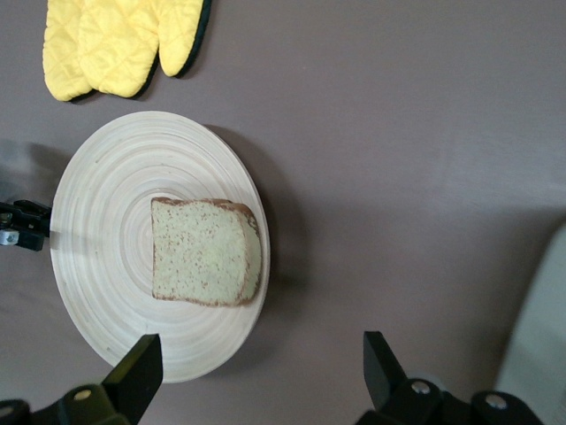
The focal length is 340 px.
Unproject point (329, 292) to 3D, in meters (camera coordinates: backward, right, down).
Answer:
(-0.353, 0.046, 0.081)

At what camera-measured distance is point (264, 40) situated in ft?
1.197

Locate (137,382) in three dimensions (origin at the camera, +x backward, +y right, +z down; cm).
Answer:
(-12.5, -5.4, 6.2)

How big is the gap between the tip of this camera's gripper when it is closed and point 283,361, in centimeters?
23.5

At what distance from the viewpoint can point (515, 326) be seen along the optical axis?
29.5cm

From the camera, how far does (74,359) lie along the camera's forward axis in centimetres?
48.5

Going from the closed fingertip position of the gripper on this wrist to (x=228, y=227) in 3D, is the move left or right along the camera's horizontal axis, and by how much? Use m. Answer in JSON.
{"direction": "left", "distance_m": 0.043}

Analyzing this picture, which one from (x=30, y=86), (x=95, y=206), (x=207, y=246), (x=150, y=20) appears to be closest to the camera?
(x=207, y=246)

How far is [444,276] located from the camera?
313mm

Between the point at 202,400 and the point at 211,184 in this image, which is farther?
the point at 202,400

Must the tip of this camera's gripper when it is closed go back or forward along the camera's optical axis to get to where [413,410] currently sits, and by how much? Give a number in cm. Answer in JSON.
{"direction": "back", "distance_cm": 7.0}

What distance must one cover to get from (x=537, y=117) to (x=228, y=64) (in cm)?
30.4

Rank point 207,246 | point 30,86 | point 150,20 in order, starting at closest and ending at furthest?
point 207,246, point 150,20, point 30,86

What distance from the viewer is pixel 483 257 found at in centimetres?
30.1

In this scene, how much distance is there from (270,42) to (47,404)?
0.598 metres

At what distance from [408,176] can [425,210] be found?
35 millimetres

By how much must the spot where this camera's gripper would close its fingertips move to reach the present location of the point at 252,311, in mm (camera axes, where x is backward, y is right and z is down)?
(-174, -21, 36)

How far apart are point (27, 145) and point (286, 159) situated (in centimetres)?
40.5

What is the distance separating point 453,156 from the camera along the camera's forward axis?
0.306 m

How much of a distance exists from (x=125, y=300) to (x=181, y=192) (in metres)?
0.157

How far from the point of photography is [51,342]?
0.500m

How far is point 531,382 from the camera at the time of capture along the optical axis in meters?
0.258

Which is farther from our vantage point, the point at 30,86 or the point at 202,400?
the point at 30,86

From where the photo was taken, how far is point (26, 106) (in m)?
0.495

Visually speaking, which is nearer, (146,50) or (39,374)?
(146,50)

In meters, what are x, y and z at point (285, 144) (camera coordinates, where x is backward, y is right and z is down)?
(-0.363, 0.000, -0.073)

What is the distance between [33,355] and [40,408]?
8.2cm
